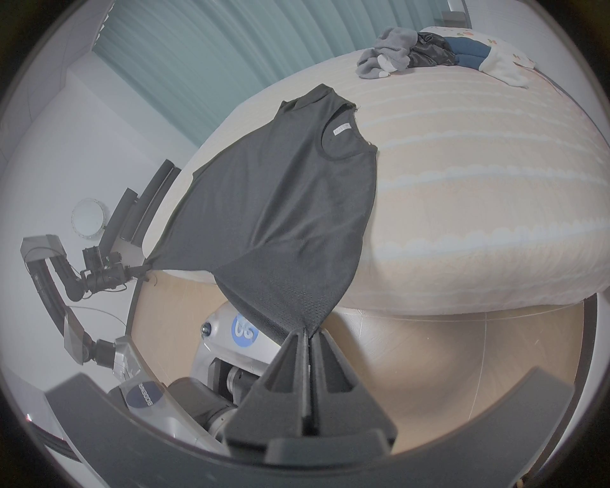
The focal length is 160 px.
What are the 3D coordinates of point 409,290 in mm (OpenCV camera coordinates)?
(119, 52, 164)

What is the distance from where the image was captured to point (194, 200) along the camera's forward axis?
1.384ft

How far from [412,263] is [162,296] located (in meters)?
1.87

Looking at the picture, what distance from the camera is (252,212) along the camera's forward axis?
24.9cm

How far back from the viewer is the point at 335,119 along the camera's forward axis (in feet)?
0.89

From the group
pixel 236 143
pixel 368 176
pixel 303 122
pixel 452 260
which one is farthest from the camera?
pixel 236 143

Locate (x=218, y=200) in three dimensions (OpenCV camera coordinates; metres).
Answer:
(-0.194, -0.099, 0.338)

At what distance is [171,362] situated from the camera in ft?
2.62

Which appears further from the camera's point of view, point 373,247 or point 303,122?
point 303,122

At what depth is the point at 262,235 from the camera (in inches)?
8.22

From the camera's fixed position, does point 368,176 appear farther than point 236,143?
No

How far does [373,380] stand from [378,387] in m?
0.03

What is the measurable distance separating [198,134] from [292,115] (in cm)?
259.7

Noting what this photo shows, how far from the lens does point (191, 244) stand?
0.33 m

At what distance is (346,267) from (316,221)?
6.4 centimetres

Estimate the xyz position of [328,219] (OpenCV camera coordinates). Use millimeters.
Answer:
(25, -25, 169)

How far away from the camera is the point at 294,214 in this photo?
0.20 metres

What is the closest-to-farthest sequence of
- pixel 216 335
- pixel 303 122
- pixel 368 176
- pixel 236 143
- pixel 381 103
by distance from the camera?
pixel 368 176 → pixel 381 103 → pixel 303 122 → pixel 216 335 → pixel 236 143

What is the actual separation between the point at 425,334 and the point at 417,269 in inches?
17.17

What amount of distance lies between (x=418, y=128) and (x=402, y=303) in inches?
9.97

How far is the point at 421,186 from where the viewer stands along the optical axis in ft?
0.48

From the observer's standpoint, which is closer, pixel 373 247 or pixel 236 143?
pixel 373 247

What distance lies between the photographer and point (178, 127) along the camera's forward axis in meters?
1.78
